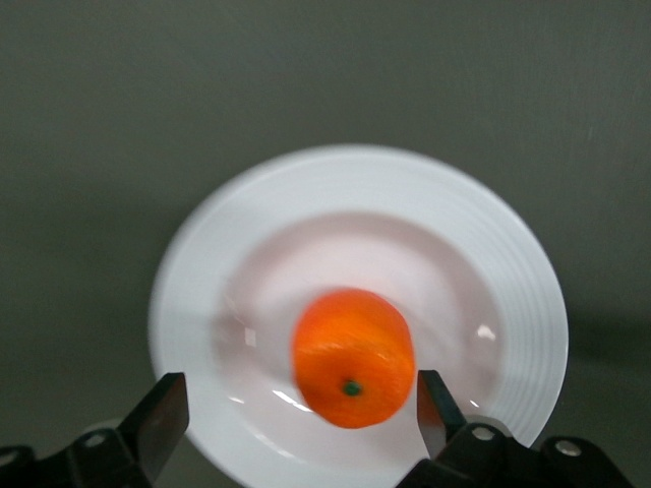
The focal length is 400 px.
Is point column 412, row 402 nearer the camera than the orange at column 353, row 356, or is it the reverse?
orange at column 353, row 356
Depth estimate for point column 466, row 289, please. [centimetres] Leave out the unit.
22.3
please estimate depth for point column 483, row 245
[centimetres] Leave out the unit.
20.9
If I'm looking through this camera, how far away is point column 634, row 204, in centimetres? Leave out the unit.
22.0
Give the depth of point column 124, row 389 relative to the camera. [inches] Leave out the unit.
10.9
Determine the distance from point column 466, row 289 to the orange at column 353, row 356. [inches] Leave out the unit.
3.3
